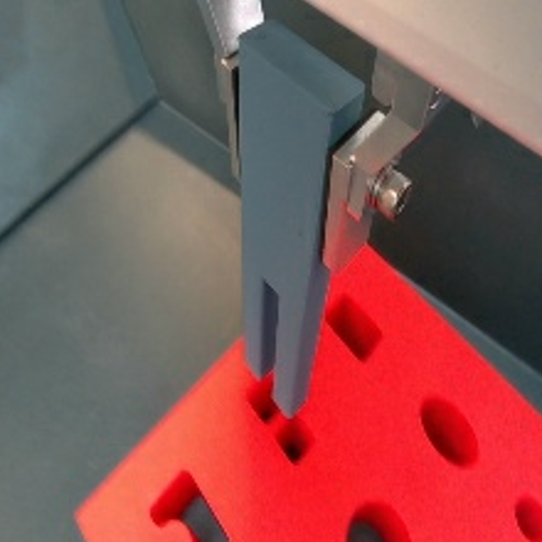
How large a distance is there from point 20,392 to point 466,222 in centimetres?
35.4

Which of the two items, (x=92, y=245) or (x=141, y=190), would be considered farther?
(x=141, y=190)

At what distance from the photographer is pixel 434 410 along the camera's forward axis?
24.6 centimetres

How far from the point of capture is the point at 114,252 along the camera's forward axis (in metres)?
0.35

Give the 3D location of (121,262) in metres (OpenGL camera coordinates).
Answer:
(-0.133, 0.006, -0.346)

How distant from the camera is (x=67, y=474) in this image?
0.27 m

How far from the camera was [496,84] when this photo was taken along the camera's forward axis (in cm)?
6.7

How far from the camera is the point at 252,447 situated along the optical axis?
0.23 metres

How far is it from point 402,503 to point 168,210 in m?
0.28

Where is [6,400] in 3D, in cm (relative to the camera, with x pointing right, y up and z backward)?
(-20.0, -7.3, -29.0)

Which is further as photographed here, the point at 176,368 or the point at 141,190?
the point at 141,190

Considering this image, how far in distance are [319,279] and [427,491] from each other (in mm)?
134

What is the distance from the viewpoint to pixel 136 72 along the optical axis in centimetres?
43.0

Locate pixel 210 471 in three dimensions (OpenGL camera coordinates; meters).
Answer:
(-0.035, -0.086, -0.220)

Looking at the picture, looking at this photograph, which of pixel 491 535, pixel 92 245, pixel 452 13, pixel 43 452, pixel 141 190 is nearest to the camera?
pixel 452 13

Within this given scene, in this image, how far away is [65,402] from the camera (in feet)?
0.95

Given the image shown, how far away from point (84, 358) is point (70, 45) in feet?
0.81

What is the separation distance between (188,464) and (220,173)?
9.22 inches

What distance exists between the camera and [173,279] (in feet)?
1.11

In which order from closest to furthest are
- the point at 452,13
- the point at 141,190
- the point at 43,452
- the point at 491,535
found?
the point at 452,13, the point at 491,535, the point at 43,452, the point at 141,190

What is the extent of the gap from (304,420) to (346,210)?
5.71 inches

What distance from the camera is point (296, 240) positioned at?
137 millimetres

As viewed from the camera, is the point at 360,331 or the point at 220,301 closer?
the point at 360,331
